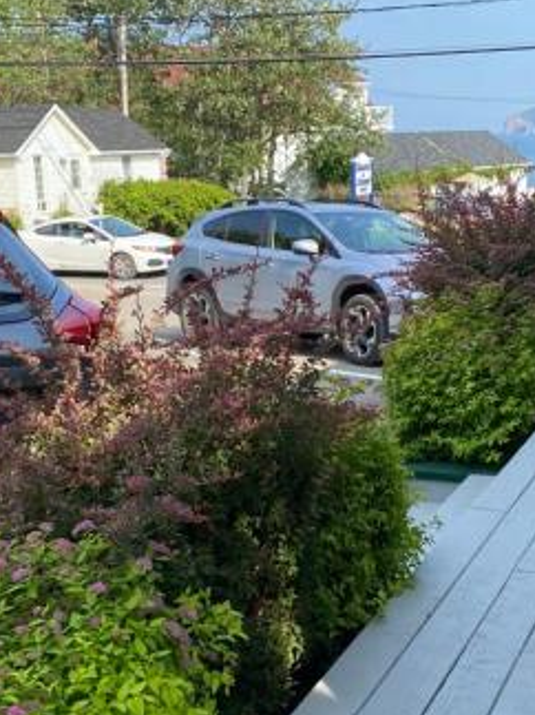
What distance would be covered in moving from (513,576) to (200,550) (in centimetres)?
141

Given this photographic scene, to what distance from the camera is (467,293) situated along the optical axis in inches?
231

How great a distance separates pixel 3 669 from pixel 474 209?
4685 millimetres

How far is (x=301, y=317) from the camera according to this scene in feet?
10.1

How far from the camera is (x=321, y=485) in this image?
2921 mm

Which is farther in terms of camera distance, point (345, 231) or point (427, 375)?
point (345, 231)

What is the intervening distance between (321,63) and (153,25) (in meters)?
9.01

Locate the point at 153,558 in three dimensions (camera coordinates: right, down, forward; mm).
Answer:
(-232, 410, 2456)

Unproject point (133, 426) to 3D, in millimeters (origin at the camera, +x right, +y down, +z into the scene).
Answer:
(-283, 148, 2594)

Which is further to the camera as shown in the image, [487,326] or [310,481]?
[487,326]

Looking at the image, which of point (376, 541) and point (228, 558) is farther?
point (376, 541)

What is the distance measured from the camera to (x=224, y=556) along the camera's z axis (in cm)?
267

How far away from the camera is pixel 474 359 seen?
213 inches

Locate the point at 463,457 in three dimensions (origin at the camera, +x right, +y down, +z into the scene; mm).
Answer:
(857, 435, 5263)

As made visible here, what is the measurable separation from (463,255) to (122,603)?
4.09m

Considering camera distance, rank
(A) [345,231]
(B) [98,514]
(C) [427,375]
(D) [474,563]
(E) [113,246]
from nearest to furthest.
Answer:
(B) [98,514]
(D) [474,563]
(C) [427,375]
(A) [345,231]
(E) [113,246]

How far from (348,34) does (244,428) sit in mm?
45188

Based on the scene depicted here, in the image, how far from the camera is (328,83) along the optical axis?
45813mm

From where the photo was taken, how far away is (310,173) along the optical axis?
154ft

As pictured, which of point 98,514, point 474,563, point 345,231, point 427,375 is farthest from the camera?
point 345,231

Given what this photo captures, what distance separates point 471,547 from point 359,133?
1713 inches

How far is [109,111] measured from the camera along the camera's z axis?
1725 inches

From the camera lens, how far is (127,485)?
245 centimetres
